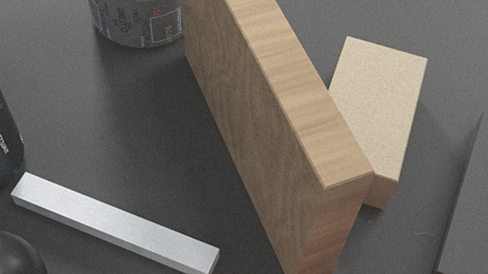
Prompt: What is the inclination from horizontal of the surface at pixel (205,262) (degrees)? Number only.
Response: 0

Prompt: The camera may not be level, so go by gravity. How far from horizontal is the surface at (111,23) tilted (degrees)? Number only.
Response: 90

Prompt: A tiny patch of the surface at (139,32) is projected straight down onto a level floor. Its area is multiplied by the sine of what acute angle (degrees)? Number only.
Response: 0

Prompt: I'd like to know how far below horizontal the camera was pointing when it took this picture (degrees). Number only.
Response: 57

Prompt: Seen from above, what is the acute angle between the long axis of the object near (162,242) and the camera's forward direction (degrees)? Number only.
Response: 72

